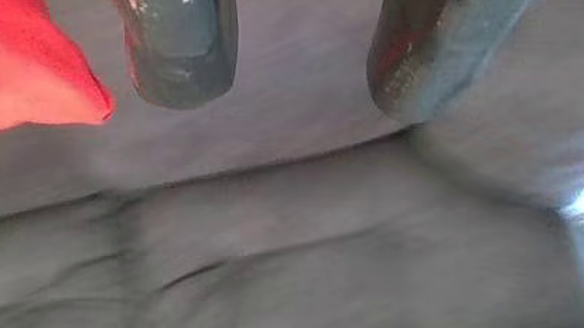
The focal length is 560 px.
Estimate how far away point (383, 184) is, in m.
0.807
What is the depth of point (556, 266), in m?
0.785
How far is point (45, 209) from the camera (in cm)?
82.0
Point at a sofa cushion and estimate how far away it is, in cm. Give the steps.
Location: (340, 266)
Edge pixels: (147, 304), (560, 223)
Apparent span = √((560 − 147)² + (304 − 223)²) = 421 px
Real span ≈ 61.6 cm
Depth = focal length × real span ÷ apparent span = 560 × 61.6 ÷ 421 = 81.9 cm
